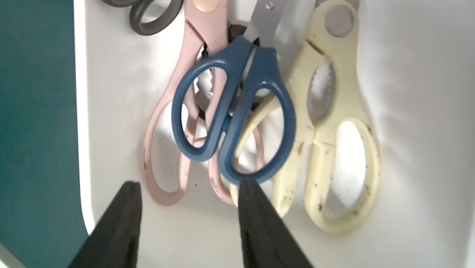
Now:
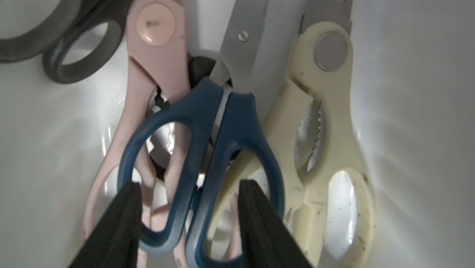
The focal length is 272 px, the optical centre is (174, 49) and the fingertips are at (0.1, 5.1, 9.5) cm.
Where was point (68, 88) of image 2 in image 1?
[141, 40]
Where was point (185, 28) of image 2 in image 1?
[227, 1]
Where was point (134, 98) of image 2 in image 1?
[186, 51]
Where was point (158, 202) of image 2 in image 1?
[199, 133]
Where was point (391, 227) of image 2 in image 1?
[392, 175]
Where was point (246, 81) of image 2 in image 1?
[270, 39]
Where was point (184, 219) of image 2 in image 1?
[217, 139]
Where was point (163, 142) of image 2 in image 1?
[205, 87]
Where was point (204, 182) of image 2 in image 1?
[233, 114]
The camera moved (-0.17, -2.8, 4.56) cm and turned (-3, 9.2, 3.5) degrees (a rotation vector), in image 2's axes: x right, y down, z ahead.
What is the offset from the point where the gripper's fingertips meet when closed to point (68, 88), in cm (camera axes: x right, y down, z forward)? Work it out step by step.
Match in image 1: (141, 40)
Lens distortion: small
Without the rotation = (141, 40) rotated by (3, -9.2, -3.5) degrees = (94, 29)
Disparity in y = 29 - 88 = -59 px
Pixels from centre = 29 - 49 = -20 px
Depth = (focal length · move down - pixels from centre · move ahead) / disparity = (272 · (-2.8) - (-20) · 4.56) / (-59) = (-761.6 - (-91.2)) / (-59) = -670.4 / (-59) = 11.4 cm
Right of the camera = (x - centre x) · depth / focal length = (68 - 174) · 11.4 / 272 = -4.4 cm
Down from the camera = (y - centre y) · depth / focal length = (88 - 49) · 11.4 / 272 = 1.6 cm
Offset = (right, down, depth) - fingertips = (-4.4, 1.6, 11.4) - (0.1, 5.1, 9.5) = (-4.5, -3.5, 1.9) cm
Between the fingers? no
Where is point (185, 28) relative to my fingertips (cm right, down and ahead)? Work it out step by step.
Match in image 1: (227, 1)
Lens distortion: small, but non-square pixels can throw off triangulation
Estimated depth ≈ 11.7 cm
Right of the camera = (x - centre x) · depth / focal length = (185 - 174) · 11.7 / 272 = 0.5 cm
Down from the camera = (y - centre y) · depth / focal length = (28 - 49) · 11.7 / 272 = -0.9 cm
Offset = (right, down, depth) - fingertips = (0.5, -0.9, 11.7) - (0.1, 5.1, 9.5) = (0.4, -6.0, 2.2) cm
Between the fingers? no
